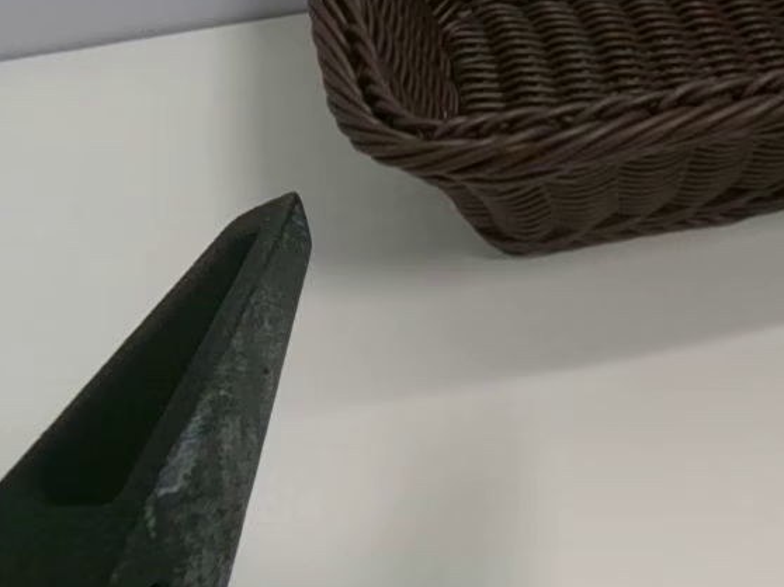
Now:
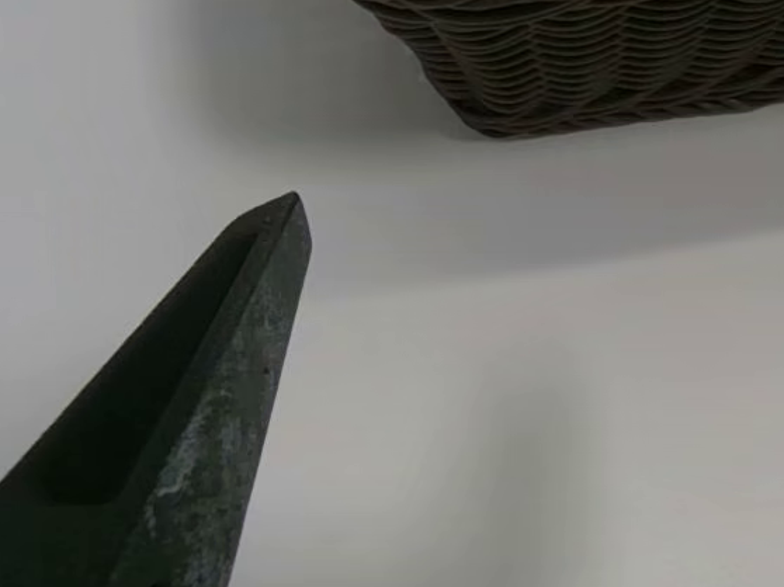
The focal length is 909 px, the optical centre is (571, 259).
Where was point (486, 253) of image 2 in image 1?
[512, 358]
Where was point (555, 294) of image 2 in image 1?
[572, 391]
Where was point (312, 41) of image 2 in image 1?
[358, 174]
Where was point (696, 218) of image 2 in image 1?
[690, 320]
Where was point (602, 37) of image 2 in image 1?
[601, 181]
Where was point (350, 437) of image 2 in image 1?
[403, 521]
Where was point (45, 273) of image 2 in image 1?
hidden
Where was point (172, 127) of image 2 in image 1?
hidden
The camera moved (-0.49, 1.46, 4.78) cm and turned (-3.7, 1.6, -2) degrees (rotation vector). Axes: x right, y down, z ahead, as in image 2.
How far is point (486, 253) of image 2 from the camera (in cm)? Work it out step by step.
Match in image 1: (512, 358)
Lens distortion: small
Without the rotation = (512, 358) rotated by (3.7, -1.6, 2) degrees = (484, 297)
Disparity in y = 297 - 253 = 44 px
Pixels from centre = 297 - 259 = 38 px
Depth = (focal length × move down - pixels from centre × move ahead) / disparity = (909 × 1.46 - 38 × 4.78) / 44 = (1327.14 - 181.64) / 44 = 1145.5 / 44 = 26.0 cm
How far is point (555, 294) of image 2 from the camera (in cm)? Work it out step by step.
Match in image 1: (572, 391)
Lens distortion: small
Without the rotation = (572, 391) rotated by (3.7, -1.6, 2) degrees = (543, 331)
Disparity in y = 331 - 294 = 37 px
Pixels from centre = 331 - 259 = 72 px
Depth = (focal length × move down - pixels from centre × move ahead) / disparity = (909 × 1.46 - 72 × 4.78) / 37 = (1327.14 - 344.16) / 37 = 982.98 / 37 = 26.6 cm
